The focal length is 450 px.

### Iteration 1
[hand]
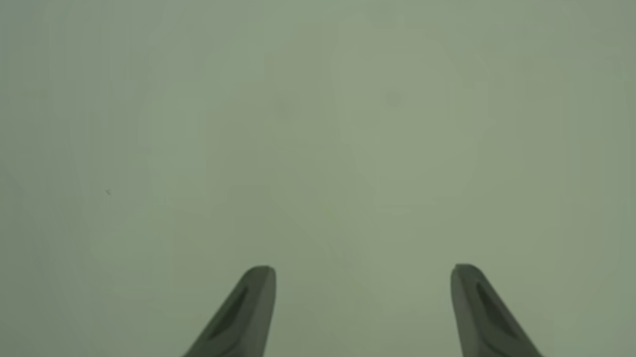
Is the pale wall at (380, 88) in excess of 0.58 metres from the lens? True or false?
False
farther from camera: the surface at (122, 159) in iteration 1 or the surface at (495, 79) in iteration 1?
The surface at (122, 159) in iteration 1
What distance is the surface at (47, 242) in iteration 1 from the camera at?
0.421 metres

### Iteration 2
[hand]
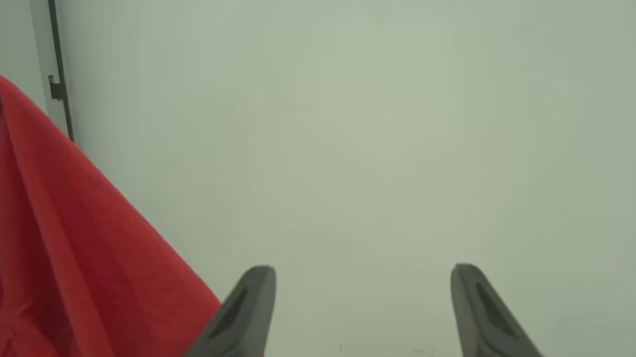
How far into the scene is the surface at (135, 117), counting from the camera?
0.738 metres
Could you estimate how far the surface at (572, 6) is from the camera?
0.412 metres
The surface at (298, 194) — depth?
0.611 metres

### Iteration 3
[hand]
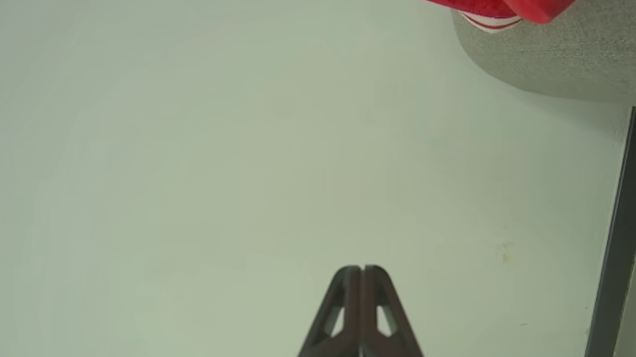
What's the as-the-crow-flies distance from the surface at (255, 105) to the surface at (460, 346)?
0.450 metres
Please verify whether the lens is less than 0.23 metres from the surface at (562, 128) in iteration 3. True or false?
False
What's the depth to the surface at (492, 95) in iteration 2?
0.462 metres
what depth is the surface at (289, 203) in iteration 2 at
0.622 metres
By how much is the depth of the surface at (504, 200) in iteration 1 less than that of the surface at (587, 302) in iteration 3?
0.299 metres
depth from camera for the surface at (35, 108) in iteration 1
0.405 metres
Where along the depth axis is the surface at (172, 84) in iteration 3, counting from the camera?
0.546 metres
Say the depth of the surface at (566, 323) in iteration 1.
0.306 metres
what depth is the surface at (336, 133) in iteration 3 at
0.555 metres
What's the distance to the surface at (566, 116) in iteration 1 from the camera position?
0.295 metres
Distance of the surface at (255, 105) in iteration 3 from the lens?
0.549 metres
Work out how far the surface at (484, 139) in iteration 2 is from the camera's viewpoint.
0.471 metres
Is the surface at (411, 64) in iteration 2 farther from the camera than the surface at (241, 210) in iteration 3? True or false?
False
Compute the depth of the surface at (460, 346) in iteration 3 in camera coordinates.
0.634 metres
